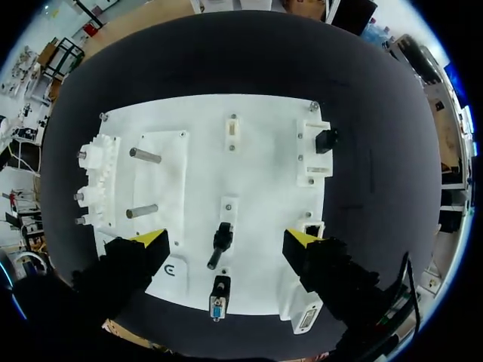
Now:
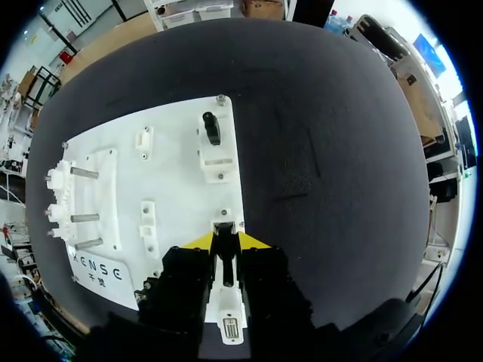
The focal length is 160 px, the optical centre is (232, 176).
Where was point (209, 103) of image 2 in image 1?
[302, 106]
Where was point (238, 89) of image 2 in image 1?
[321, 97]
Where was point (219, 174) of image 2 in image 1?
[310, 179]
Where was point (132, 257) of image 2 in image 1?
[195, 254]
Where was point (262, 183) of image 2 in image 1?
[336, 191]
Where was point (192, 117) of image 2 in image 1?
[285, 117]
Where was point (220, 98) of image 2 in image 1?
[315, 105]
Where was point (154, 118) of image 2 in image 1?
[241, 106]
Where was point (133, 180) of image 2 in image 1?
[213, 172]
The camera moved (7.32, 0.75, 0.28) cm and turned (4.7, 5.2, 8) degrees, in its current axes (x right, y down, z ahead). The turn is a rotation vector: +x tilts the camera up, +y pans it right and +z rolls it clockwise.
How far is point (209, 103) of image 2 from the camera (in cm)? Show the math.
Same point in image 1: (302, 106)
Lens distortion: too large to triangulate
Depth ≈ 15.6 cm
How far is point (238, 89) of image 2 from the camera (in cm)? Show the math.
Same point in image 1: (321, 97)
Lens distortion: too large to triangulate
Depth ≈ 16.8 cm
